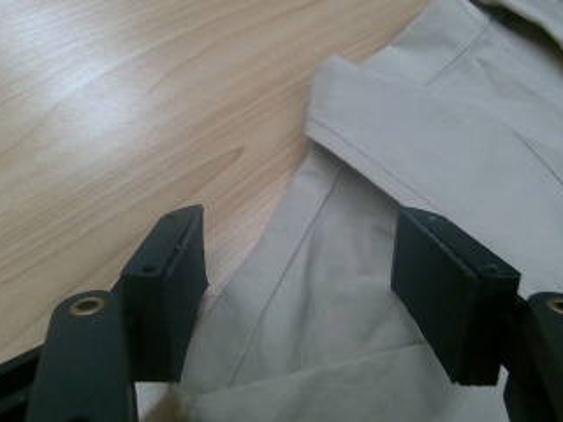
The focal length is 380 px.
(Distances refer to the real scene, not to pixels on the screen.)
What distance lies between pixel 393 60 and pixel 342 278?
102 mm

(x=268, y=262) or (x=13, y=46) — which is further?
(x=13, y=46)

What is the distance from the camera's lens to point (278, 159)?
136 millimetres

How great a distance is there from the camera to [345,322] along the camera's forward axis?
0.10 m

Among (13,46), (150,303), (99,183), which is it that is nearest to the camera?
(150,303)

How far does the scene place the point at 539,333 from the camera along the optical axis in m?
0.06

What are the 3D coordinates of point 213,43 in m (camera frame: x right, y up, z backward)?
(-0.031, 0.075, -0.170)

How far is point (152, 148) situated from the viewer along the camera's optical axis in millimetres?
133

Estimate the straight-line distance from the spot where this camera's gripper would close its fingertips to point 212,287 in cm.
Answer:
2.9

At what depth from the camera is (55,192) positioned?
0.12m

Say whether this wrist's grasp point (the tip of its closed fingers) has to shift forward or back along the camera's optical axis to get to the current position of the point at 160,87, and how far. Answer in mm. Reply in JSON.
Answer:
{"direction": "forward", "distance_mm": 37}

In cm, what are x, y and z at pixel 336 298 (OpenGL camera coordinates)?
(1.6, -2.5, -10.9)

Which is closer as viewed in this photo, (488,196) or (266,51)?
(488,196)

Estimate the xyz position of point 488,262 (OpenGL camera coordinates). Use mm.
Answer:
(37, -9, -70)

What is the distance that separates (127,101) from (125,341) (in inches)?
4.50

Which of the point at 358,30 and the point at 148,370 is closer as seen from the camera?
the point at 148,370

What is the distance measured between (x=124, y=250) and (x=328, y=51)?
124 mm

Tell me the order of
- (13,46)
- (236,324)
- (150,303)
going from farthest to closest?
(13,46)
(236,324)
(150,303)

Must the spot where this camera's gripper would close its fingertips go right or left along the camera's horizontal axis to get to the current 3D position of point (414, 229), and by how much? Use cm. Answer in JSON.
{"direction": "right", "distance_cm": 2.4}

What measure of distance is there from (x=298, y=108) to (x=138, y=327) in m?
0.11

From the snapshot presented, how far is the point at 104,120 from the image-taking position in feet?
0.46

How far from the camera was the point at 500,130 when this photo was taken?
0.12 metres

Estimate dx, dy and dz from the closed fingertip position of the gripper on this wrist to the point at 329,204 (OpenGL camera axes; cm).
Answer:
(1.1, 1.0, -1.0)

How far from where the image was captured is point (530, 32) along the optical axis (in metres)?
0.18

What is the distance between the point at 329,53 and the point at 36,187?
0.428 ft

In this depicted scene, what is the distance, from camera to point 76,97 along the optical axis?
144 millimetres

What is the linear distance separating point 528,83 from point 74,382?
0.18 m
